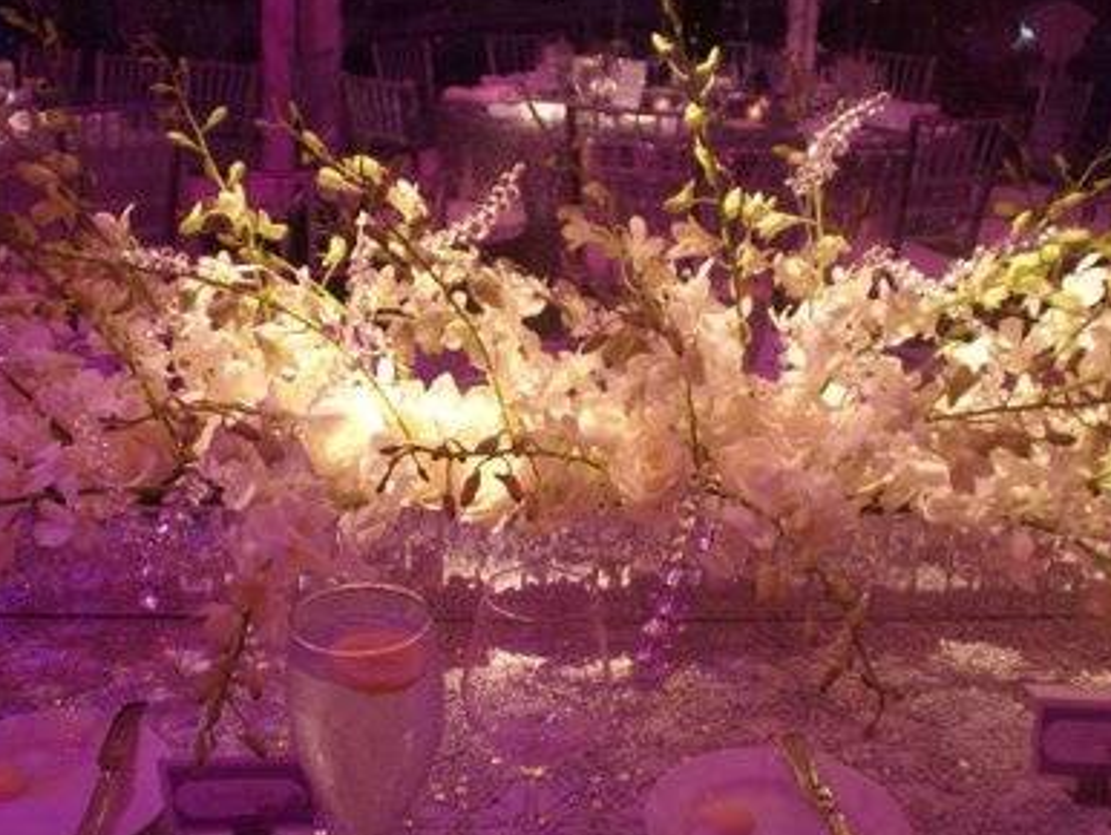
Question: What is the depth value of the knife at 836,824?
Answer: about 1.27 m

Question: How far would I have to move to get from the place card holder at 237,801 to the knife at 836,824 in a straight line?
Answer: about 0.36 m

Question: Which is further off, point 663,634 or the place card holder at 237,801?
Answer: point 663,634

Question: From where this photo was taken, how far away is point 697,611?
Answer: about 1.57 m

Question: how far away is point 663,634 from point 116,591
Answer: about 0.40 m

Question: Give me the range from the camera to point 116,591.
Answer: about 1.54 m

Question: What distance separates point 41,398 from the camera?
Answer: about 1.37 m

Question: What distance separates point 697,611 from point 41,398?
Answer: about 0.51 m

